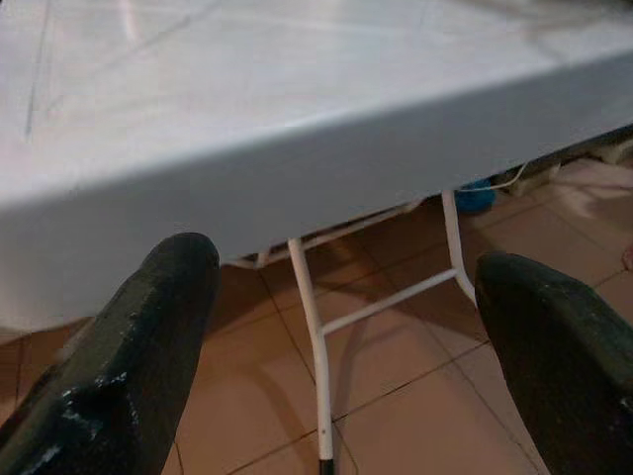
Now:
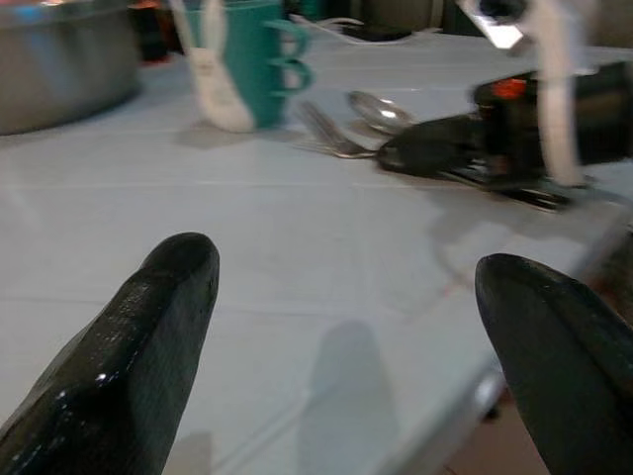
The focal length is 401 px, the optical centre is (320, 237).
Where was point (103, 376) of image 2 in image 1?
on the gripper
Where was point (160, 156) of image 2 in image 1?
out of view
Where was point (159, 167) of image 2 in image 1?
out of view
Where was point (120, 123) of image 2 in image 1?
out of view
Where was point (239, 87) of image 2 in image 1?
out of view
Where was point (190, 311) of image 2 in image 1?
on the gripper
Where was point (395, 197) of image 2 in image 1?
out of view
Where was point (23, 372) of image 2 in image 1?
[106, 29]
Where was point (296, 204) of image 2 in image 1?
out of view
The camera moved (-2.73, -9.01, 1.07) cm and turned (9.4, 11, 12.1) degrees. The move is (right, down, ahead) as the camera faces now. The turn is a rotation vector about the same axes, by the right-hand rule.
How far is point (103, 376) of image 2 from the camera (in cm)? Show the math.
In image 1: it moves with the camera, so can't triangulate
Depth ≈ 5.5 cm
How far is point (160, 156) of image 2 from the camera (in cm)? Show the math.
In image 1: out of view, so can't triangulate
Depth ≈ 31.9 cm
